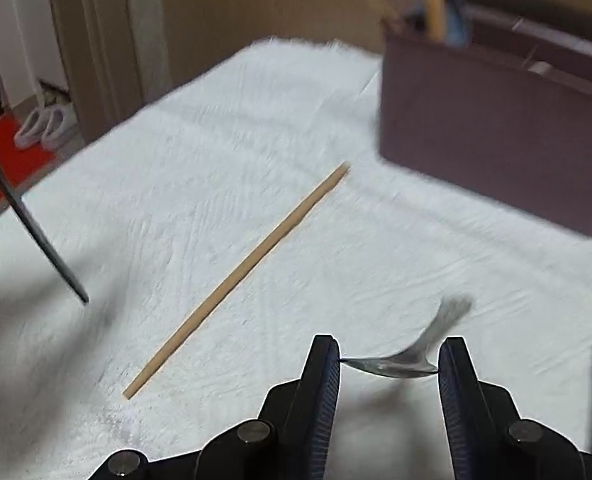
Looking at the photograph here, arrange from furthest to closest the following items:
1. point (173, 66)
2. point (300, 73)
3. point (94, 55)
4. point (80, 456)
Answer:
1. point (173, 66)
2. point (94, 55)
3. point (300, 73)
4. point (80, 456)

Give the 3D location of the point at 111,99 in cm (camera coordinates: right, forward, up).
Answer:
(-28.6, 59.5, 20.5)

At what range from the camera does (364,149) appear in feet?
1.069

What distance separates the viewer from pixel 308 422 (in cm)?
7.9

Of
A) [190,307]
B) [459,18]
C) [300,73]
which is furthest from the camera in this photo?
[300,73]

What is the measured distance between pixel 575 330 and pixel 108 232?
296 millimetres

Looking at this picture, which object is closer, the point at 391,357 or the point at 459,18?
the point at 391,357

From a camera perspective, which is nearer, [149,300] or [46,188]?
[149,300]

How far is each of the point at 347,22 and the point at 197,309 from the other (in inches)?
13.55

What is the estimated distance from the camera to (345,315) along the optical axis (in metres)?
0.223

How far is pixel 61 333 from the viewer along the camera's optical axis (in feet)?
0.734

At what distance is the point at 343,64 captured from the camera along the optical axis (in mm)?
422

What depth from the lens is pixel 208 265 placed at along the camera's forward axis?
0.253m

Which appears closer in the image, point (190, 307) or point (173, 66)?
point (190, 307)

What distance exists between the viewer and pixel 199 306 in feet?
0.762

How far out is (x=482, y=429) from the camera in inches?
2.74

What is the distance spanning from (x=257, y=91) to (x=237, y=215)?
17.2 cm

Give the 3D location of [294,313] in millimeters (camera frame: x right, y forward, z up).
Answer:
(-1, 226, -38)

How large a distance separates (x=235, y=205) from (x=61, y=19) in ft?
1.754

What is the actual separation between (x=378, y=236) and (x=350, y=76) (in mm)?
217

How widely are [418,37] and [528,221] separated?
0.142 meters

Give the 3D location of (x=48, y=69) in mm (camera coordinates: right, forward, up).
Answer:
(-1034, 1462, 657)

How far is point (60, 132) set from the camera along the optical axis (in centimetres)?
135.0
